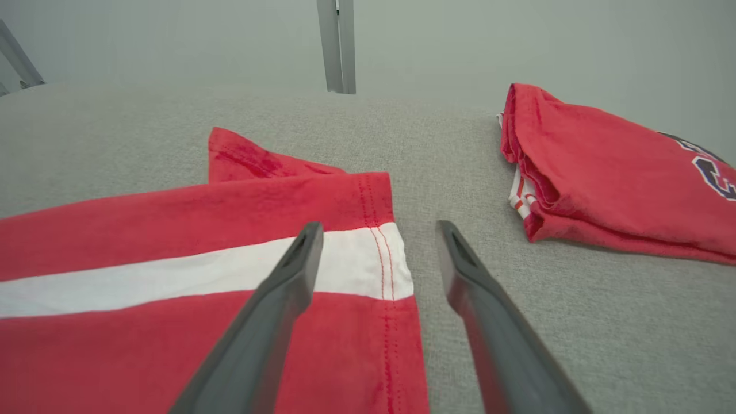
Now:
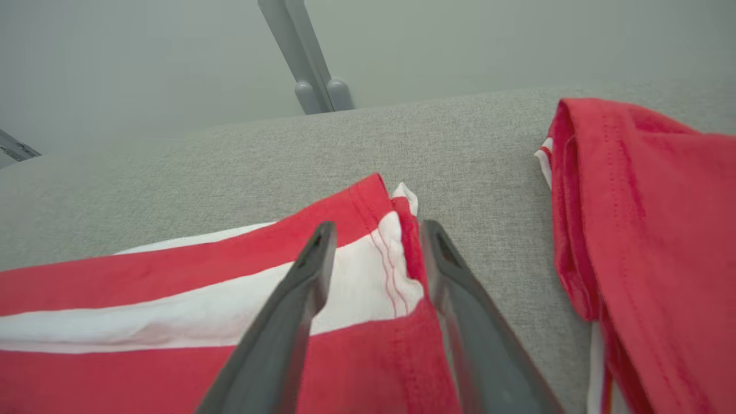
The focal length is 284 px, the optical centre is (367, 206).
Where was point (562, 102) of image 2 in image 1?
[512, 85]
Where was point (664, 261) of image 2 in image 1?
[547, 138]
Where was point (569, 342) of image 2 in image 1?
[504, 175]
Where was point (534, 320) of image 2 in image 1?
[488, 168]
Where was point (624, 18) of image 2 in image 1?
[565, 95]
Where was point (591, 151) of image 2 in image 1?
[521, 99]
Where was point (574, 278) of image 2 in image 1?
[508, 152]
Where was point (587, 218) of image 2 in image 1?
[516, 122]
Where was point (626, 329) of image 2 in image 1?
[527, 150]
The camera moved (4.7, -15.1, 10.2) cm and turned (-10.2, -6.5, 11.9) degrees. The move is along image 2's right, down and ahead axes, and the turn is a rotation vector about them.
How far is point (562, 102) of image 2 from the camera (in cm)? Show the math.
In image 1: (512, 85)
Lens distortion: small
Corrected for the turn = (512, 85) rotated by (10.2, 6.5, -11.9) degrees = (535, -29)
Shift in y = -29 - 102 = -131 px
Pixels from centre = -29 - 206 = -235 px
Depth = (focal length * move down - pixels from centre * move ahead) / shift = (284 * (-15.1) - (-235) * 10.2) / (-131) = (-4288.4 - (-2397)) / (-131) = -1891.4 / (-131) = 14.4 cm
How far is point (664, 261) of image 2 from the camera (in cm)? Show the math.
In image 1: (547, 138)
Lens distortion: too large to triangulate
Depth: about 10.2 cm
